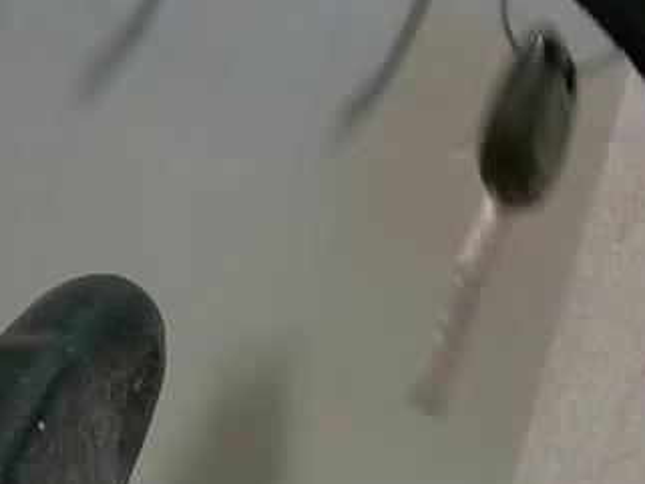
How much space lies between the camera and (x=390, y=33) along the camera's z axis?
220 mm

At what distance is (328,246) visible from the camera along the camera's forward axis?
0.769 ft

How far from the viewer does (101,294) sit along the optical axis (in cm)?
9.4

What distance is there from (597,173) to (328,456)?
125mm

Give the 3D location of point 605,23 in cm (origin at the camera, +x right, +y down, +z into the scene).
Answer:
(4.9, -3.8, 13.8)

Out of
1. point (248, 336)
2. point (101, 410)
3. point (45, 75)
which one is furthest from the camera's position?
point (248, 336)

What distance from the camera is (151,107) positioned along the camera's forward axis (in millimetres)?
210

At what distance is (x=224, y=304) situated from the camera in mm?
232

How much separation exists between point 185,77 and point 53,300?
5.09 inches

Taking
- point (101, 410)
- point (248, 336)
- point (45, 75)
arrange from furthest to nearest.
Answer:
1. point (248, 336)
2. point (45, 75)
3. point (101, 410)

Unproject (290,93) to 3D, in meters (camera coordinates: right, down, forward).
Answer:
(-0.008, -0.040, 0.218)

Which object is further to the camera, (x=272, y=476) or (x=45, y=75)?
(x=272, y=476)

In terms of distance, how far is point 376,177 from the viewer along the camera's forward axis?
0.23 metres

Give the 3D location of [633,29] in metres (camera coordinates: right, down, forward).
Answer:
(0.052, -0.036, 0.134)

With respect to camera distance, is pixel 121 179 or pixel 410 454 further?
pixel 410 454

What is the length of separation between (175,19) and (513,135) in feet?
0.30

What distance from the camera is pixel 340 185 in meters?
0.23

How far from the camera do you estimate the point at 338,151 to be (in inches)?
8.91

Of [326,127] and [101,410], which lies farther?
[326,127]

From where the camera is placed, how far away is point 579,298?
26.9cm

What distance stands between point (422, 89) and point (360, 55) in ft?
0.07
